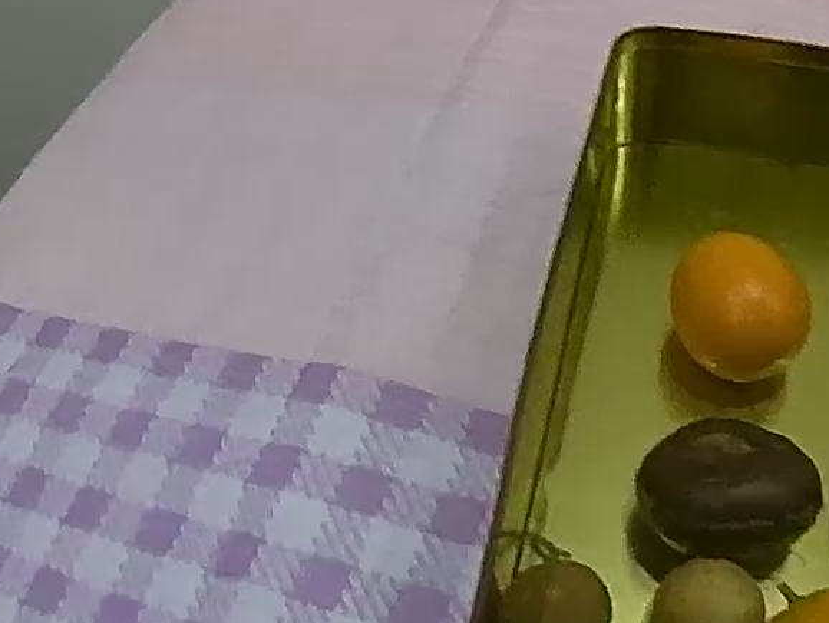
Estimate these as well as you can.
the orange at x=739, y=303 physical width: 4 cm
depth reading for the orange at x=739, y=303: 21 cm
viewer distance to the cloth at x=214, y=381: 25 cm
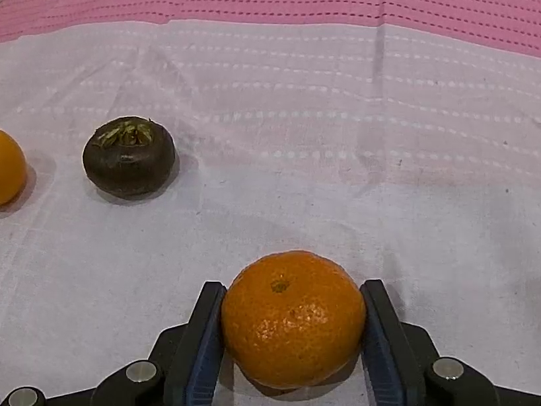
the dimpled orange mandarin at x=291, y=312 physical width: 4 cm
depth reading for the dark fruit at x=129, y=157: 15 cm
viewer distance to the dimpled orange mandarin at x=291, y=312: 9 cm
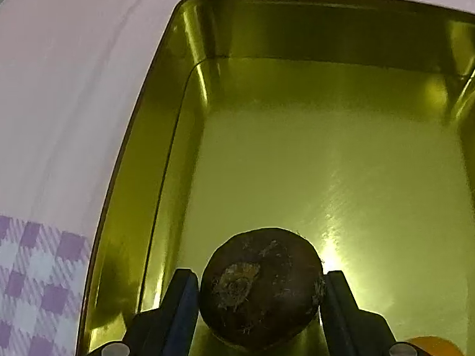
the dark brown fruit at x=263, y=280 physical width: 4 cm
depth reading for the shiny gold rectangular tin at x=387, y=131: 18 cm
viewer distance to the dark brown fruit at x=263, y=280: 11 cm
